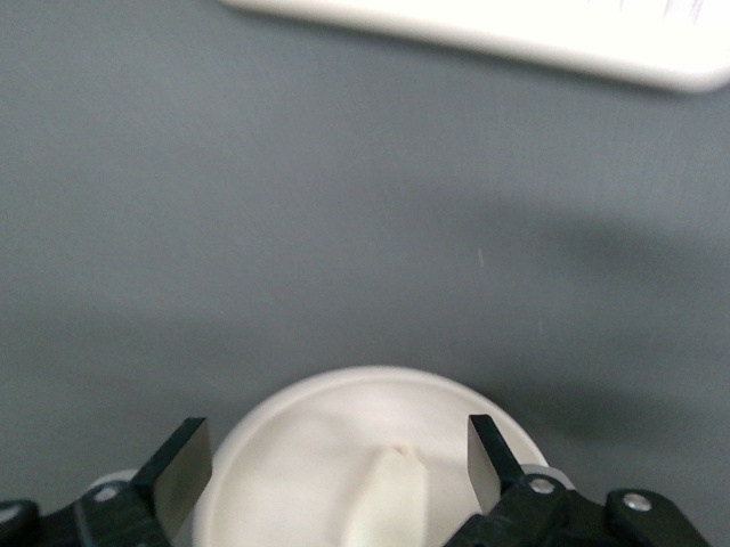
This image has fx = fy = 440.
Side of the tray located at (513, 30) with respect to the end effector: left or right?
right
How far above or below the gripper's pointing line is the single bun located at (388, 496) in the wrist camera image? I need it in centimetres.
down: 7
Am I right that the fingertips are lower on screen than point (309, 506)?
No
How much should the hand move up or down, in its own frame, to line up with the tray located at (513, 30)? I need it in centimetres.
up: 19
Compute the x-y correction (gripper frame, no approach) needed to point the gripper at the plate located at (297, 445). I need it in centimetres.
left: 3, down: 4
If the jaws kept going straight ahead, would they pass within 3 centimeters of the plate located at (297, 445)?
No
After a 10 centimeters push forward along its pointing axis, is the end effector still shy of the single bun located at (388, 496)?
No
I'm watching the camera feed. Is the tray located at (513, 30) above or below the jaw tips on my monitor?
Above
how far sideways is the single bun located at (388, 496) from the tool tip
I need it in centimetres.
right: 2
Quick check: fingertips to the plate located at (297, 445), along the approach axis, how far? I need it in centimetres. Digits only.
9
